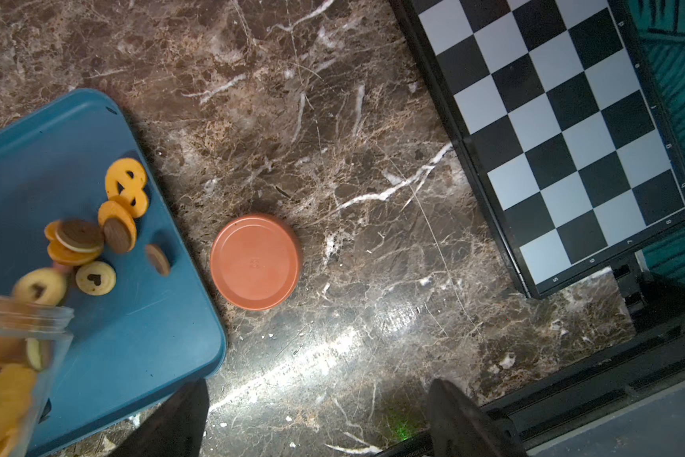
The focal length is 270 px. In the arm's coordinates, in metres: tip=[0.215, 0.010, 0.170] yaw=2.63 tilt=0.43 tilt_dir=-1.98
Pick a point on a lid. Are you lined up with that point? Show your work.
Lid: at (257, 254)
Where the gripper would land: (324, 294)
Offset right in the picture ≈ -0.060 m
Offset up in the picture ≈ 0.037 m
Picture right, in the arm's axes = (cos(yaw), sin(yaw)) = (cos(2.63), sin(2.63)) = (-0.872, 0.490)
Picture up, in the arm's axes = (-sin(yaw), cos(yaw)) = (-0.490, -0.872)
Move = offset right × picture right + offset up × picture up = -0.060 × (-0.872, 0.490) + 0.037 × (-0.490, -0.872) = (0.034, -0.062) m
New position = tip + move = (0.215, 0.010) + (0.034, -0.062) = (0.249, -0.052) m
Length of the move = √(0.034² + (-0.062)²) = 0.071 m
Lined up (within 0.02 m)? 0.071 ≥ 0.02, so no
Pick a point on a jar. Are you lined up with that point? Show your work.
Jar: at (3, 339)
Where the gripper would land: (324, 294)
Offset right in the picture ≈ -0.189 m
Offset up in the picture ≈ -0.006 m
Picture right, in the arm's axes = (cos(yaw), sin(yaw)) = (cos(2.63), sin(2.63)) = (-0.872, 0.490)
Picture up, in the arm's axes = (-sin(yaw), cos(yaw)) = (-0.490, -0.872)
Move = offset right × picture right + offset up × picture up = -0.189 × (-0.872, 0.490) + (-0.006) × (-0.490, -0.872) = (0.168, -0.087) m
New position = tip + move = (0.215, 0.010) + (0.168, -0.087) = (0.383, -0.077) m
Length of the move = √(0.168² + (-0.087)²) = 0.189 m
Lined up (within 0.02 m)? 0.189 ≥ 0.02, so no
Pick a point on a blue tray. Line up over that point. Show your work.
Blue tray: at (27, 179)
Where the gripper would land: (324, 294)
Offset right in the picture ≈ -0.277 m
Offset up in the picture ≈ 0.099 m
Picture right, in the arm's axes = (cos(yaw), sin(yaw)) = (cos(2.63), sin(2.63)) = (-0.872, 0.490)
Picture up, in the arm's axes = (-sin(yaw), cos(yaw)) = (-0.490, -0.872)
Move = offset right × picture right + offset up × picture up = -0.277 × (-0.872, 0.490) + 0.099 × (-0.490, -0.872) = (0.193, -0.222) m
New position = tip + move = (0.215, 0.010) + (0.193, -0.222) = (0.408, -0.212) m
Length of the move = √(0.193² + (-0.222)²) = 0.294 m
Lined up before the move (within 0.02 m)? 0.294 ≥ 0.02, so no
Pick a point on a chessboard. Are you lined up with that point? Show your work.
Chessboard: at (536, 70)
Where the gripper would land: (324, 294)
Offset right in the picture ≈ 0.165 m
Offset up in the picture ≈ 0.175 m
Picture right, in the arm's axes = (cos(yaw), sin(yaw)) = (cos(2.63), sin(2.63)) = (-0.872, 0.490)
Picture up, in the arm's axes = (-sin(yaw), cos(yaw)) = (-0.490, -0.872)
Move = offset right × picture right + offset up × picture up = 0.165 × (-0.872, 0.490) + 0.175 × (-0.490, -0.872) = (-0.230, -0.072) m
New position = tip + move = (0.215, 0.010) + (-0.230, -0.072) = (-0.015, -0.062) m
Length of the move = √((-0.230)² + (-0.072)²) = 0.241 m
Lined up (within 0.02 m)? 0.241 ≥ 0.02, so no
